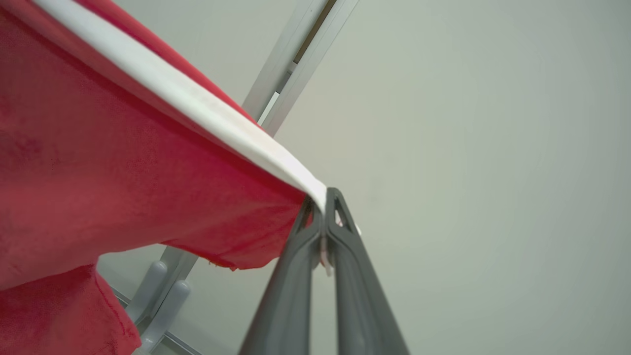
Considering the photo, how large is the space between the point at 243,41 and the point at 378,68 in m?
0.249

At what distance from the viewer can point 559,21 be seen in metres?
0.390

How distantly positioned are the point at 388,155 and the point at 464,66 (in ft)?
0.654

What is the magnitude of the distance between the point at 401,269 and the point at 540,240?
27.5 cm

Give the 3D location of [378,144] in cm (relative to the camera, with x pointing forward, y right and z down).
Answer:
(45.1, 11.9, -5.7)

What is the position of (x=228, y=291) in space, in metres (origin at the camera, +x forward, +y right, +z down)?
(0.544, -0.194, 0.264)

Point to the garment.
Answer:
(123, 162)

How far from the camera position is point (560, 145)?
0.424 m

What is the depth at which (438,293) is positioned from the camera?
1.637 feet

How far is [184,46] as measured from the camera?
1.477 feet

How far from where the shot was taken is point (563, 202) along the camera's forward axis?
0.440 meters

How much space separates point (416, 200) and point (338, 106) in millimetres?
233

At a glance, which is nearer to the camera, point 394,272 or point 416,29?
point 416,29

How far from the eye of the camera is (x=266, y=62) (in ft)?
1.456

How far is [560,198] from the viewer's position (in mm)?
440

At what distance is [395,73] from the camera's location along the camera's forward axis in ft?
1.399

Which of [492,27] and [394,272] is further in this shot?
[394,272]
